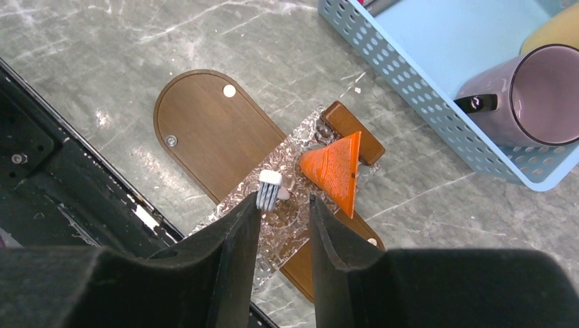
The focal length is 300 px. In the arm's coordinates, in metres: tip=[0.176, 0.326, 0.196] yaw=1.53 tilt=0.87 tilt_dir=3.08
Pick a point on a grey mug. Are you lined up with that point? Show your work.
Grey mug: pixel (537, 102)
Going straight down, the gripper lands at: (283, 199)
Gap right in the image ≈ 0.262 m
Gap up in the image ≈ 0.081 m
Image right, in the arm's axes = (cos(yaw), sin(yaw)) = (cos(1.53), sin(1.53)) = (0.041, 0.999)
Image up, in the arm's axes = (-sin(yaw), cos(yaw)) = (-0.999, 0.041)
Move = gap right × image right + gap up × image up = 0.262 × (0.041, 0.999) + 0.081 × (-0.999, 0.041) = (-0.070, 0.265) m
New position = tip + move = (0.176, 0.326) + (-0.070, 0.265) = (0.106, 0.591) m
Length of the move = √((-0.070)² + 0.265²) = 0.274 m
Lined up (within 0.02 m)? 0.274 ≥ 0.02, so no
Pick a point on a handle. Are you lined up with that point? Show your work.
Handle: pixel (481, 102)
Going straight down, the gripper lands at: (283, 199)
Gap right in the image ≈ 0.174 m
Gap up in the image ≈ 0.072 m
Image right, in the arm's axes = (cos(yaw), sin(yaw)) = (cos(1.53), sin(1.53)) = (0.041, 0.999)
Image up, in the arm's axes = (-sin(yaw), cos(yaw)) = (-0.999, 0.041)
Move = gap right × image right + gap up × image up = 0.174 × (0.041, 0.999) + 0.072 × (-0.999, 0.041) = (-0.065, 0.177) m
New position = tip + move = (0.176, 0.326) + (-0.065, 0.177) = (0.111, 0.503) m
Length of the move = √((-0.065)² + 0.177²) = 0.189 m
Lined up (within 0.02 m)? 0.189 ≥ 0.02, so no
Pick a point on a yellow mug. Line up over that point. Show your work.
Yellow mug: pixel (560, 30)
Going straight down, the gripper lands at: (283, 199)
Gap right in the image ≈ 0.266 m
Gap up in the image ≈ 0.148 m
Image right, in the arm's axes = (cos(yaw), sin(yaw)) = (cos(1.53), sin(1.53)) = (0.041, 0.999)
Image up, in the arm's axes = (-sin(yaw), cos(yaw)) = (-0.999, 0.041)
Move = gap right × image right + gap up × image up = 0.266 × (0.041, 0.999) + 0.148 × (-0.999, 0.041) = (-0.137, 0.272) m
New position = tip + move = (0.176, 0.326) + (-0.137, 0.272) = (0.039, 0.598) m
Length of the move = √((-0.137)² + 0.272²) = 0.305 m
Lined up before the move (within 0.02 m)? 0.305 ≥ 0.02, so no
